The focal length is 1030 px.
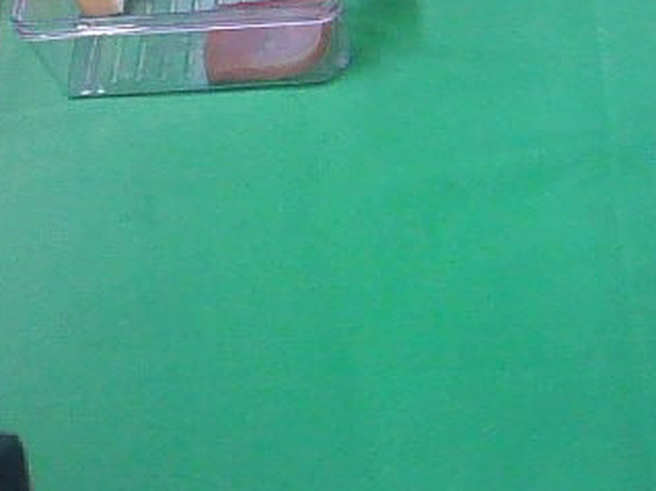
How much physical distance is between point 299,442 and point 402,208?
0.334 ft

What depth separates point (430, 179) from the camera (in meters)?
0.405

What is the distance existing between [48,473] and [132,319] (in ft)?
0.203

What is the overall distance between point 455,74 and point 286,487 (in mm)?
190

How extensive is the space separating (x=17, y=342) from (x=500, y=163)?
196mm

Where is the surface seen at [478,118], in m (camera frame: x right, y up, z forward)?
(0.062, 0.053, 0.420)

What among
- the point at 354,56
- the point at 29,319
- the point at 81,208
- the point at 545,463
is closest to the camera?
the point at 545,463

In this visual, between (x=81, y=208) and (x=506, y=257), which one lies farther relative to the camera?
(x=81, y=208)

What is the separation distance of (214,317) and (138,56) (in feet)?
0.393

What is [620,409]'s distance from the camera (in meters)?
0.346

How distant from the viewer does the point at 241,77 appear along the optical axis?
437 millimetres

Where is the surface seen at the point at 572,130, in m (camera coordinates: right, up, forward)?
(0.099, 0.047, 0.412)

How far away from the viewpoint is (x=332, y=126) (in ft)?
1.394

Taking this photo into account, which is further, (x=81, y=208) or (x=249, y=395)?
(x=81, y=208)

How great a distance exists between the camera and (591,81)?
42.5cm

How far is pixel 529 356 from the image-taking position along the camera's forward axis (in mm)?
360

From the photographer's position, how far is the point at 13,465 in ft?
0.378

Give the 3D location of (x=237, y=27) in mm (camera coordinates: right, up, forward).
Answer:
(-36, 88, 415)

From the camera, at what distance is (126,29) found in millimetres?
410

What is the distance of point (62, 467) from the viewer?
0.356m

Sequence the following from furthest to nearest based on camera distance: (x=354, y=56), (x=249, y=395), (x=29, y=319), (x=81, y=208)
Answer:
(x=354, y=56)
(x=81, y=208)
(x=29, y=319)
(x=249, y=395)

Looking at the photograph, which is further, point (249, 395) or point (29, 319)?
point (29, 319)

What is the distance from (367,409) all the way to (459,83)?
0.502 ft
